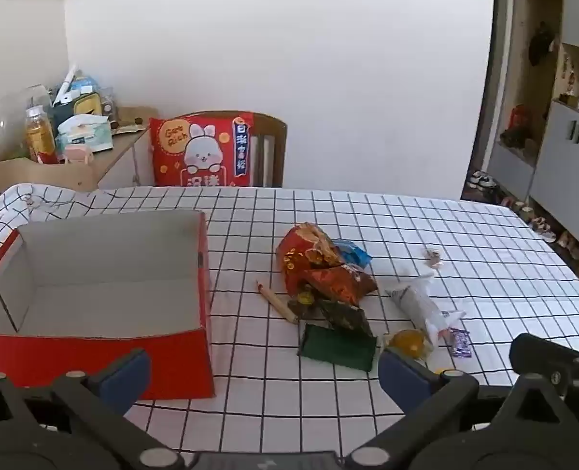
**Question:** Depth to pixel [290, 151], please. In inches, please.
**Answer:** about 52.9 in

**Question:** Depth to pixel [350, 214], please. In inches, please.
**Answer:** about 26.7 in

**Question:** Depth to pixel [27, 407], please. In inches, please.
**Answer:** about 2.4 in

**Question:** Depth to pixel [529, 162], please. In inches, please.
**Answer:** about 92.2 in

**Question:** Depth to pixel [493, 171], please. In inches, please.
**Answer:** about 111.1 in

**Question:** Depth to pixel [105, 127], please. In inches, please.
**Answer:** about 33.8 in

